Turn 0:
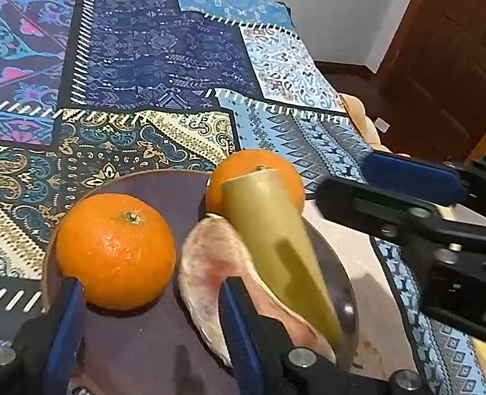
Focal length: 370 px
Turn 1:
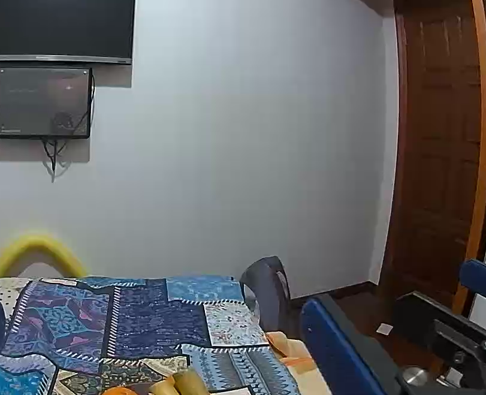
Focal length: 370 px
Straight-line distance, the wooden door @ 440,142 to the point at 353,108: 58.5 cm.
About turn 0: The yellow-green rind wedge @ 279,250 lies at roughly 18.4 cm from the camera.
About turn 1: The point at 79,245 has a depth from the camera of 146.5 cm.
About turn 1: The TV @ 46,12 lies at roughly 116.7 cm from the camera.
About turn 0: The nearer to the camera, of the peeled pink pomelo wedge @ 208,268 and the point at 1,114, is the peeled pink pomelo wedge @ 208,268.
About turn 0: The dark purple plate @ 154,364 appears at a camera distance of 17.3 cm.
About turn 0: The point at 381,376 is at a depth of 22.6 cm.
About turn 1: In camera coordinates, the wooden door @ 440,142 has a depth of 199.6 cm.
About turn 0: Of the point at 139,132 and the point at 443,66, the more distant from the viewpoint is the point at 443,66.
